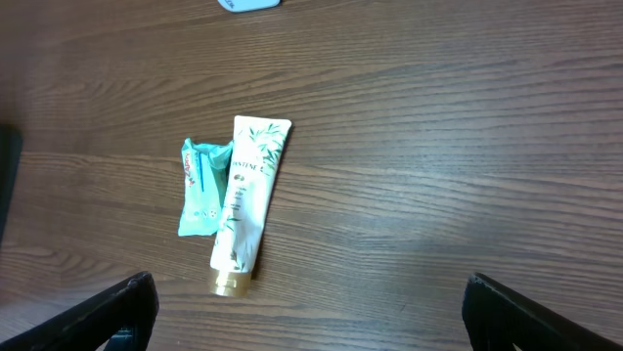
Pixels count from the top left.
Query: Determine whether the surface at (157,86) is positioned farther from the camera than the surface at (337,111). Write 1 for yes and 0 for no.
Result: 1
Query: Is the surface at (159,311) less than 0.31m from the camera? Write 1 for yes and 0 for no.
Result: 0
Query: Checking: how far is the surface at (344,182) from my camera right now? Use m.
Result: 0.37
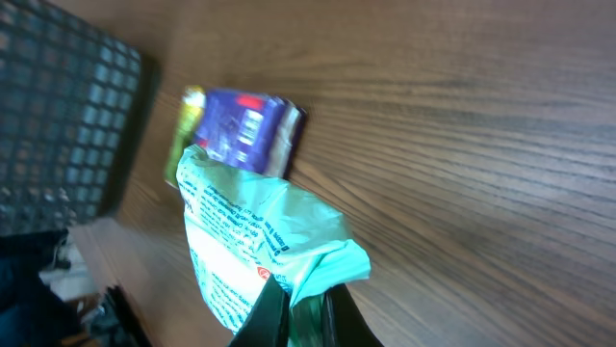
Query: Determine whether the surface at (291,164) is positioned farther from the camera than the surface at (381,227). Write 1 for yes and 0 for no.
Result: 1
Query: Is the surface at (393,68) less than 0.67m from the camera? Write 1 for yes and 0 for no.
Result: 1
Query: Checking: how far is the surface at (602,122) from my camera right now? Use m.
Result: 0.20
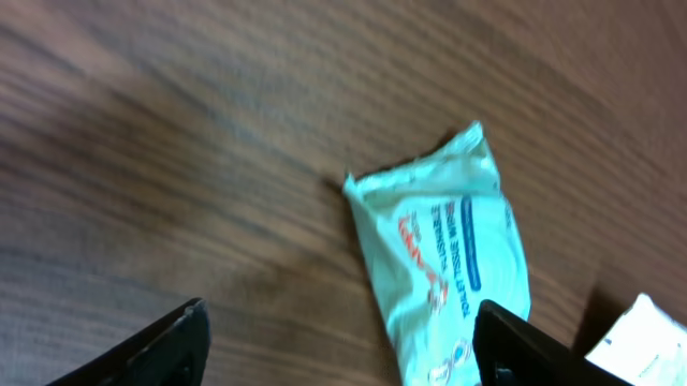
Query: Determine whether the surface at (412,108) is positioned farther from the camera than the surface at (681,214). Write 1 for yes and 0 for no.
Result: 0
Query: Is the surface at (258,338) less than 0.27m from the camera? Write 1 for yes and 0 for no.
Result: 1
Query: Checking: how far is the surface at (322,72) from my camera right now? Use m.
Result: 0.15
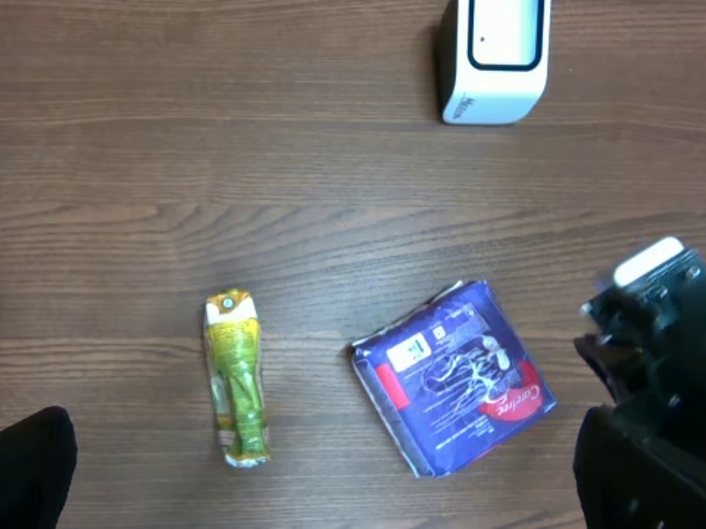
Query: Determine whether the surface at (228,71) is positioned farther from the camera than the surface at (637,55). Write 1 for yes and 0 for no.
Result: 0
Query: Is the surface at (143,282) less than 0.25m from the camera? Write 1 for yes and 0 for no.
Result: 0
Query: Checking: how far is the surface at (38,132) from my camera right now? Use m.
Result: 0.43
